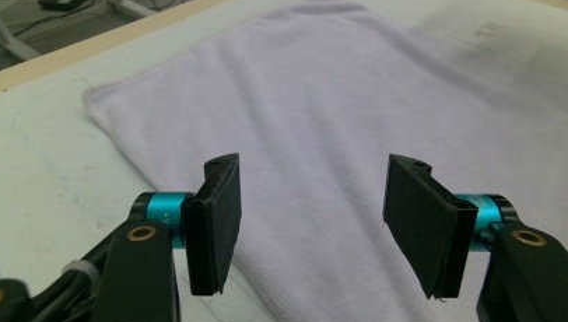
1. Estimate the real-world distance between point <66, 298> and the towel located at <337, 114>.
24.3 cm
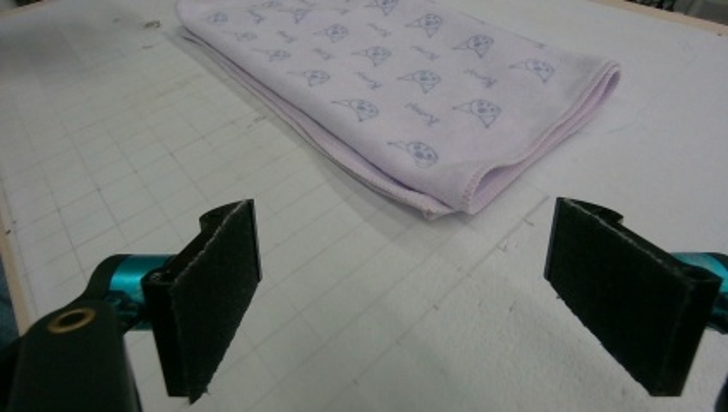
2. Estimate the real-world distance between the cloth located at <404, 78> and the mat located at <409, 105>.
3.6 cm
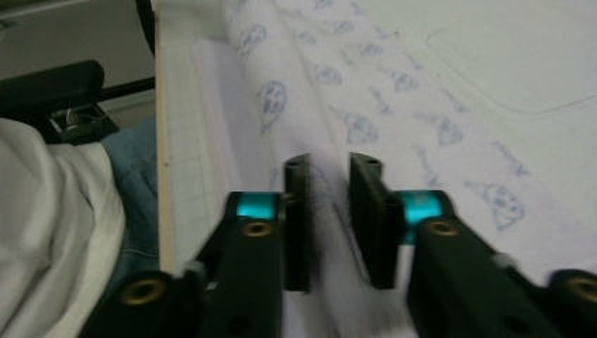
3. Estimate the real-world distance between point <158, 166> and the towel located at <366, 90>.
18.1 cm
